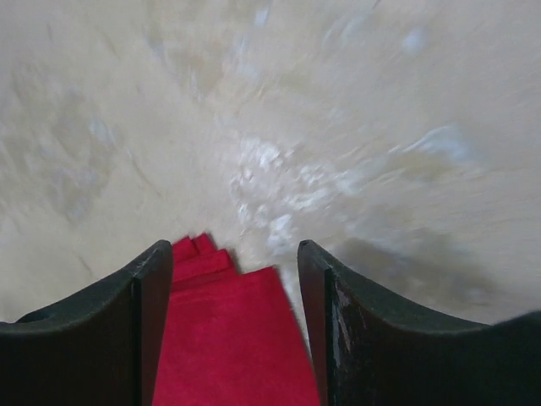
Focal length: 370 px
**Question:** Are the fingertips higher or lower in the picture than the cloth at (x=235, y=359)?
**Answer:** higher

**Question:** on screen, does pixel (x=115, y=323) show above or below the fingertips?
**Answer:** below

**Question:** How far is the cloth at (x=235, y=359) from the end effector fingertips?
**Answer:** 3.1 in

